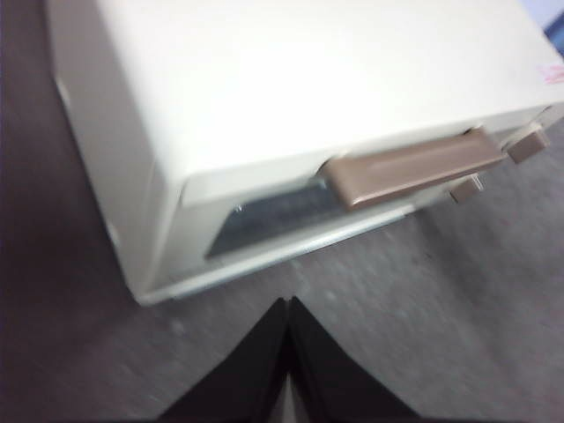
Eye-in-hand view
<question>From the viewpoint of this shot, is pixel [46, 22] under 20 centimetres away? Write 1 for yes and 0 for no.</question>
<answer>0</answer>
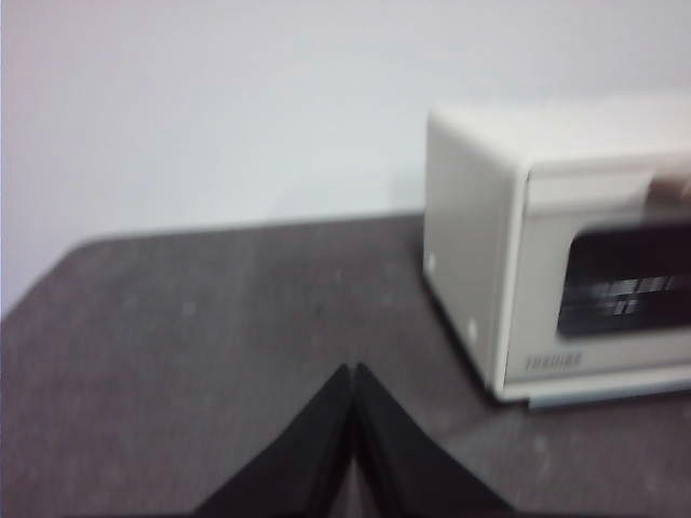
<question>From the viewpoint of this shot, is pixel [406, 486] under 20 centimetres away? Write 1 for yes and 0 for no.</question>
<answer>1</answer>
